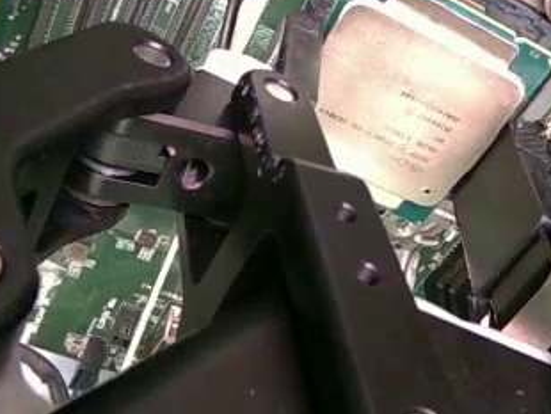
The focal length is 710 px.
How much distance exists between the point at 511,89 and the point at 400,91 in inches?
0.89

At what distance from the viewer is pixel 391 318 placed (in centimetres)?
7.5

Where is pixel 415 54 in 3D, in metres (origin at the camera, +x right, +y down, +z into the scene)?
(0.027, -0.030, 0.135)

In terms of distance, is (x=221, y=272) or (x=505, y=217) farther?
(x=505, y=217)

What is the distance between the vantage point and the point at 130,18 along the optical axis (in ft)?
0.515

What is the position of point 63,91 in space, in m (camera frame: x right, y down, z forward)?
(-0.026, -0.015, 0.090)

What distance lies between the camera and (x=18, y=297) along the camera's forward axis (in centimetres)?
6.6

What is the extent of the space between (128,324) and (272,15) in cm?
11.7

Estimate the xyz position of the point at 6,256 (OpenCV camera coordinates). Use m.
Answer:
(-0.024, 0.004, 0.068)

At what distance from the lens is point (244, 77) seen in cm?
11.5

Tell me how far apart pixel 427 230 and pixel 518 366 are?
101 mm

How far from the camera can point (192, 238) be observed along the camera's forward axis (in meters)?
0.112

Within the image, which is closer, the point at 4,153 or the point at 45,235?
the point at 4,153

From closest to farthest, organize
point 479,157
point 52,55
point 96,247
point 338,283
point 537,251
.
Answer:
1. point 338,283
2. point 52,55
3. point 537,251
4. point 479,157
5. point 96,247

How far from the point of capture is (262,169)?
9.8 cm

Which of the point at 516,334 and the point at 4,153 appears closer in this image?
the point at 4,153

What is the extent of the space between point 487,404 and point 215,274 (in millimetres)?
42

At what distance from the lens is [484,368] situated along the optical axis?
0.281 feet

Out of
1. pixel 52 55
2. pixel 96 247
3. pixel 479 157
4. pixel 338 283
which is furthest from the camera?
pixel 96 247

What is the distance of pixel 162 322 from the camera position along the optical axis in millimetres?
225

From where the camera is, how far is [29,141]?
0.081 meters
